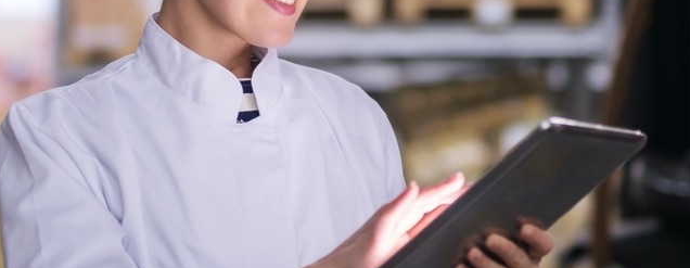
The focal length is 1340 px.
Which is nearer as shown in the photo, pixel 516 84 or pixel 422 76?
pixel 516 84

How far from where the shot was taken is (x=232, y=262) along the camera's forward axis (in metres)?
1.47

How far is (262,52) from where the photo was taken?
160 cm

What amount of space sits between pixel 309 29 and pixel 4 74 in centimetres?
1309

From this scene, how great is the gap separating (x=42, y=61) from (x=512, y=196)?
17.6 metres

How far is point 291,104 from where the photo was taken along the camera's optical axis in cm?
157

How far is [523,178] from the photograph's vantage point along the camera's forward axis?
4.33 feet

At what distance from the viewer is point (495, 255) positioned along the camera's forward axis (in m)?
1.41

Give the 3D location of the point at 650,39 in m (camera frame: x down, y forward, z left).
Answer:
(-0.33, 4.76, -1.06)

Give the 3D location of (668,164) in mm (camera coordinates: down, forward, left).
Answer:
(93, 4248, -997)

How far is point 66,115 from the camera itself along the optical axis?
58.8 inches

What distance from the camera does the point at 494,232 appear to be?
1.38m

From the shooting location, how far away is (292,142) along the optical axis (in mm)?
1539

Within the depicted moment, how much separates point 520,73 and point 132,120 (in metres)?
5.78

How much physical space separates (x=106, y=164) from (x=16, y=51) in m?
17.9

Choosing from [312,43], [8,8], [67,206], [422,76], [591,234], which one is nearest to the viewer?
[67,206]

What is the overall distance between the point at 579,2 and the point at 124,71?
16.6 feet

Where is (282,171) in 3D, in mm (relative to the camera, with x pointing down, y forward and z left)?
(42, 1503, 70)

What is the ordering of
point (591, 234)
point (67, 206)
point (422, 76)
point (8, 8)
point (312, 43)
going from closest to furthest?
point (67, 206) → point (591, 234) → point (312, 43) → point (422, 76) → point (8, 8)

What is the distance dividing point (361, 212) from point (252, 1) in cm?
31

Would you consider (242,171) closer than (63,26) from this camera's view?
Yes

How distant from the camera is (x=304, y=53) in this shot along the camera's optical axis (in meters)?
6.41

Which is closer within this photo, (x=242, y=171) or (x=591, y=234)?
(x=242, y=171)
